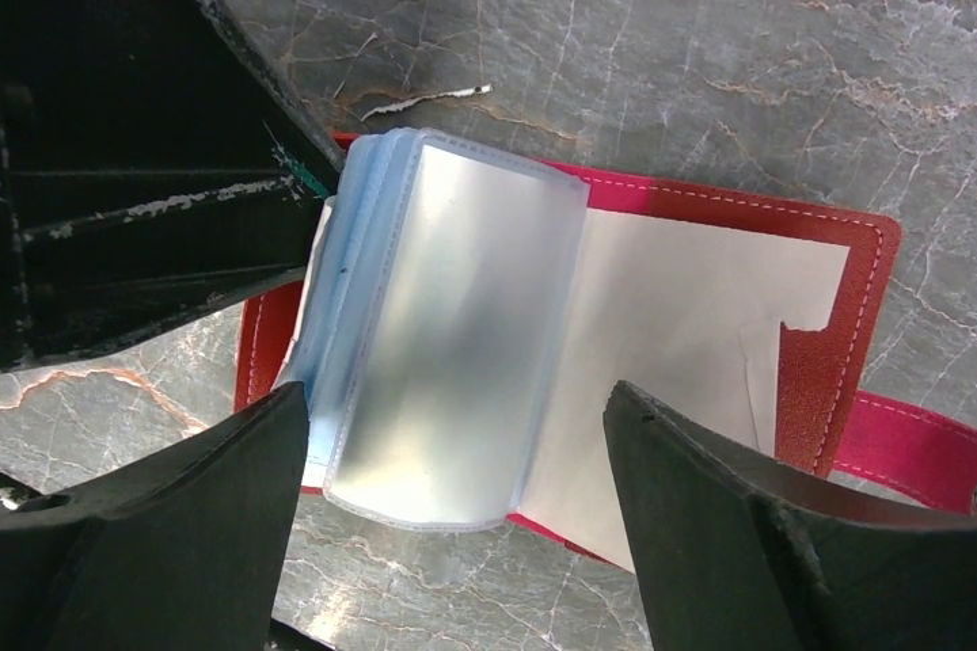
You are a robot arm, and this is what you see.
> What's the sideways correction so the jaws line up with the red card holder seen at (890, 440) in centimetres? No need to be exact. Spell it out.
eleven centimetres right
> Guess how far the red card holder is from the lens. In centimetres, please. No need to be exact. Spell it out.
fourteen centimetres
